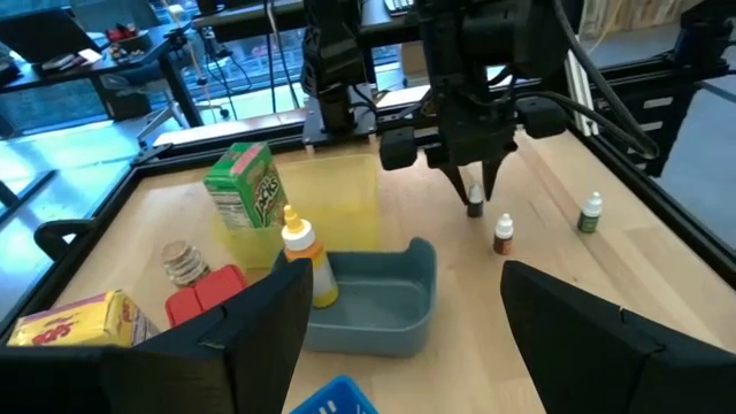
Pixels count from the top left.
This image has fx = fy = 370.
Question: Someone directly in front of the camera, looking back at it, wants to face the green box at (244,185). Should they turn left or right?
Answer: right

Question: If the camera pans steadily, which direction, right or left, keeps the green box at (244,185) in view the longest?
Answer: left

